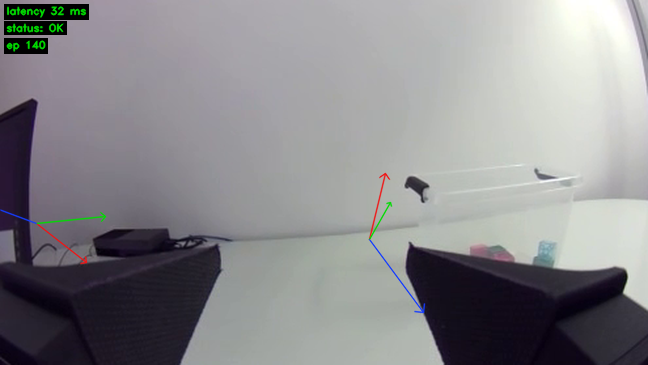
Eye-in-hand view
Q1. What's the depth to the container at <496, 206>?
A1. Approximately 35.4 cm.

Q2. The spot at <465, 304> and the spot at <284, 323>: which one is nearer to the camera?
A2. The spot at <465, 304>.

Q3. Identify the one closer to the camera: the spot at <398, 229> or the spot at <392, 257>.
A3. The spot at <392, 257>.

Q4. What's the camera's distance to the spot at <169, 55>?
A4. Approximately 75.0 cm.

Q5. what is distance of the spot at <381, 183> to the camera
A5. Approximately 79.0 cm.

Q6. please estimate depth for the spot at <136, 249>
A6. Approximately 69.1 cm.

